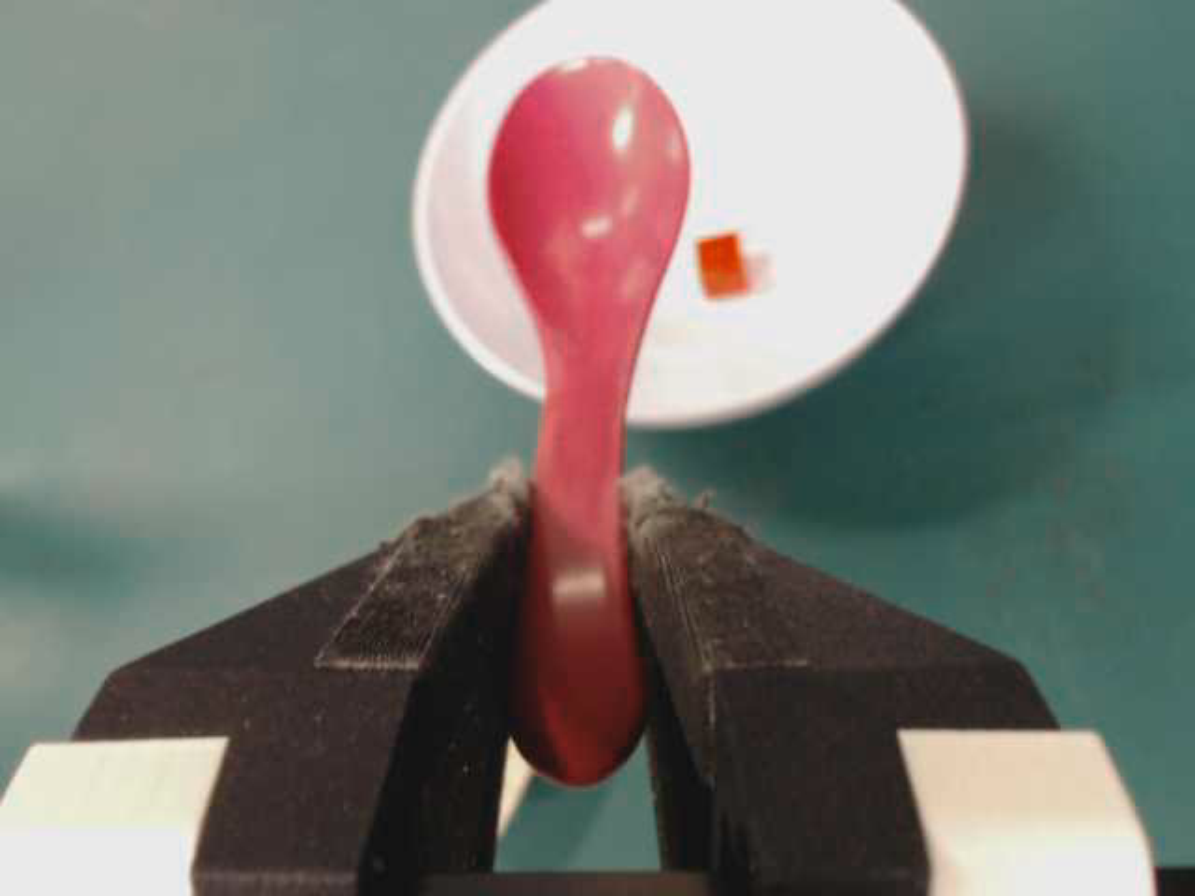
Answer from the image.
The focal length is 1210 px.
Side to side, the width of the tiny red block at x=723, y=264 is about 14 millimetres.
Relative to the camera, the white bowl at x=841, y=112 sits at a depth of 366 millimetres.
Looking through the camera, the tiny red block at x=723, y=264 is about 375 millimetres away.
